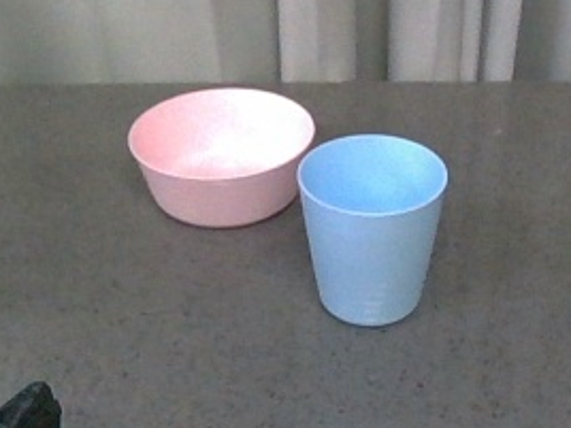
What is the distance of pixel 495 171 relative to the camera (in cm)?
59.3

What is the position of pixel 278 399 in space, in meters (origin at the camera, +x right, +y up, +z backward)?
(-0.003, -0.091, -0.419)

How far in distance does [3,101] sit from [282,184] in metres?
0.31

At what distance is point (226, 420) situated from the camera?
0.41 meters

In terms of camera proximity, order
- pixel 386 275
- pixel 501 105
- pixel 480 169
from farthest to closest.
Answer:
1. pixel 501 105
2. pixel 480 169
3. pixel 386 275

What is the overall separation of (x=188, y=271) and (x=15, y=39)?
34.2 centimetres

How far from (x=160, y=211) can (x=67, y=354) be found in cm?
14.0

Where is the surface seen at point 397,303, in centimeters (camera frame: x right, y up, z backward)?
(6.0, -4.8, -45.3)

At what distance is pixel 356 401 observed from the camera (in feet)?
1.36

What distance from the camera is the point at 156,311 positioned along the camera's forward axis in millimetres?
479

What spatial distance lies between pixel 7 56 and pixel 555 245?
494mm

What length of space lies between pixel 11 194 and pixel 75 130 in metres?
0.10

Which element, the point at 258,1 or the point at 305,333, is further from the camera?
the point at 258,1

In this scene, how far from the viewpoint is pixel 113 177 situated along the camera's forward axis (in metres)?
0.61

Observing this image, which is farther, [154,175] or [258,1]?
[258,1]

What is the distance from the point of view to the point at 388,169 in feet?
1.54

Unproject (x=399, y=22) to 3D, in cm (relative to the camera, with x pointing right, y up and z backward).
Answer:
(9.4, 15.7, -69.1)

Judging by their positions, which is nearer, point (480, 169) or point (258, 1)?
point (480, 169)

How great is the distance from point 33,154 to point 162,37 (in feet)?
0.51

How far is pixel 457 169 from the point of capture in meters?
0.60

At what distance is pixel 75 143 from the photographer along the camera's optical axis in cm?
65.2

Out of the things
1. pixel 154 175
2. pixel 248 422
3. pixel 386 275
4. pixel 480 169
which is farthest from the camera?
pixel 480 169

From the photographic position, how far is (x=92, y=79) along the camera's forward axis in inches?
29.87
